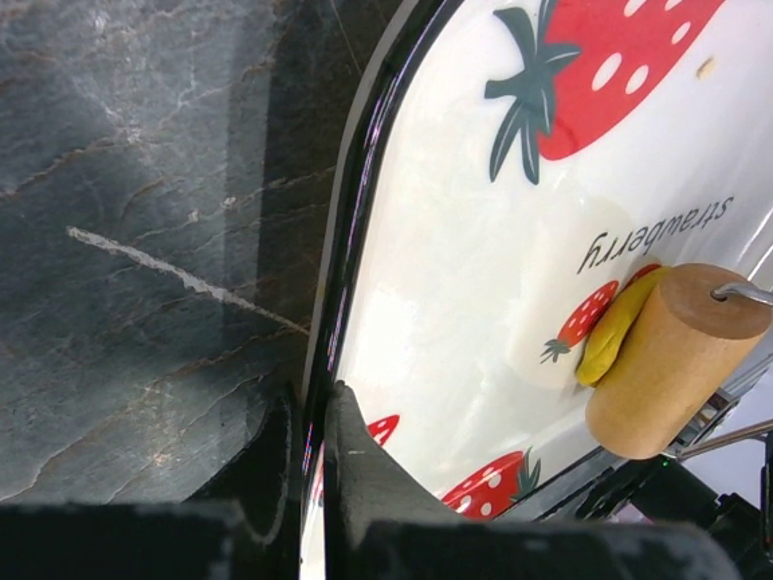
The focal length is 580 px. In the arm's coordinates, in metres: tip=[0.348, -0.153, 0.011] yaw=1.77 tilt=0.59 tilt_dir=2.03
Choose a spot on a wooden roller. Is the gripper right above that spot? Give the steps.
Wooden roller: at (695, 334)
Going straight down, the gripper lands at: (303, 381)
Gap right in the picture ~ 0.151 m
Gap up in the picture ~ -0.035 m (measured parallel to the ground, though from here the point appears above the landing spot)
Picture right, in the arm's axes = (cos(yaw), sin(yaw)) = (cos(1.77), sin(1.77)) = (-0.198, 0.980)
Picture up, in the arm's axes = (-sin(yaw), cos(yaw)) = (-0.980, -0.198)
Move = gap right * picture right + gap up * picture up = 0.151 * (-0.198, 0.980) + (-0.035) * (-0.980, -0.198) = (0.004, 0.155) m
New position = tip + move = (0.348, -0.153) + (0.004, 0.155) = (0.352, 0.002) m
Length of the move = sqrt(0.004**2 + 0.155**2) = 0.155 m
Lined up (within 0.02 m)? 0.155 >= 0.02, so no
